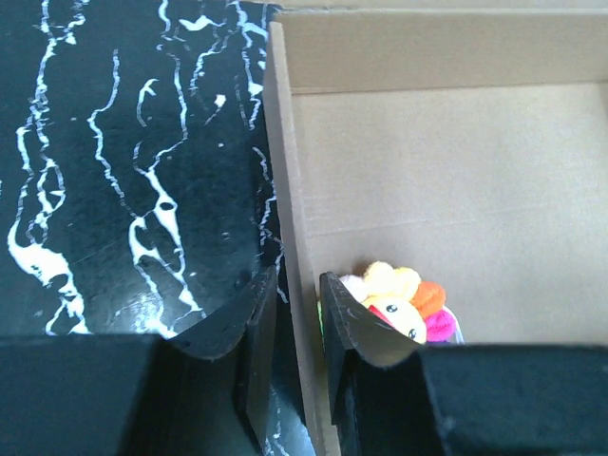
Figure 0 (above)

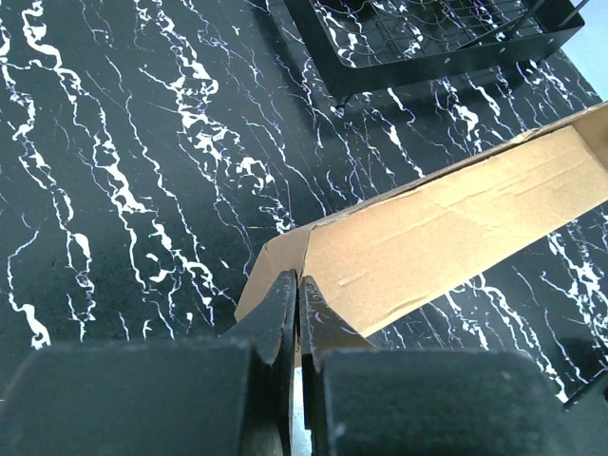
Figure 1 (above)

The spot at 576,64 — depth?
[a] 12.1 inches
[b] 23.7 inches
b
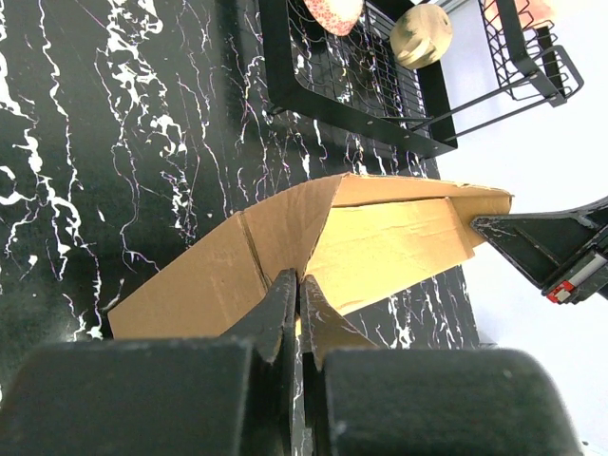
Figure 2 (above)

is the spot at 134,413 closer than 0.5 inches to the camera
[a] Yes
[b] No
b
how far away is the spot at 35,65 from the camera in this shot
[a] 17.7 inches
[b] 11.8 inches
b
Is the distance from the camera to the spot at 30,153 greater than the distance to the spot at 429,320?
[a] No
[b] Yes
a
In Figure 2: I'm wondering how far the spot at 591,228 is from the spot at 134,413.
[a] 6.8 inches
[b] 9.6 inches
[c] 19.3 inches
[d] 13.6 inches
d
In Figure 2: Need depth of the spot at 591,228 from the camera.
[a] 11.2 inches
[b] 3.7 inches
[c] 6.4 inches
a
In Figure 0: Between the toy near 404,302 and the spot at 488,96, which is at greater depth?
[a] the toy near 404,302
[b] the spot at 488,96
b
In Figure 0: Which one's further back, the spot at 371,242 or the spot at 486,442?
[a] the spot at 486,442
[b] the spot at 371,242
b
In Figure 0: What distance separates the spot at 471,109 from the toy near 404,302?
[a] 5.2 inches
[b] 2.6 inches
a
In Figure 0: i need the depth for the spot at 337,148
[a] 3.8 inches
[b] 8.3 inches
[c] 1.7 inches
b
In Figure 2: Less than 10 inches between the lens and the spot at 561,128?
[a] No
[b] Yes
a
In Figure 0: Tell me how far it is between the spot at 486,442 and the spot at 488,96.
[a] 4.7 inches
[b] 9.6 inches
b
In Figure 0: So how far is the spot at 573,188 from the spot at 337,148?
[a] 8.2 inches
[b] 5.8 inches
b
